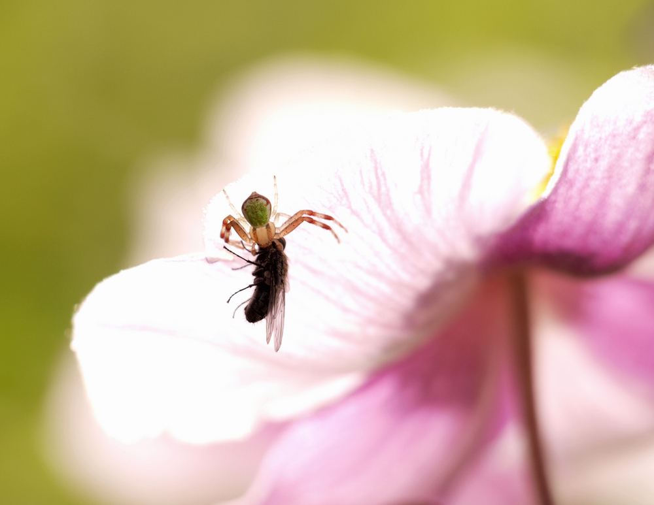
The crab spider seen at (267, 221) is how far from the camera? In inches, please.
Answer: 3.7 in
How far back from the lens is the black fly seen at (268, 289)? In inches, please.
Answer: 3.5 in
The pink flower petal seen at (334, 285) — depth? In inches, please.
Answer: 3.6 in
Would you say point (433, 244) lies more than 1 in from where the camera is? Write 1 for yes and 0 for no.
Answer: 1
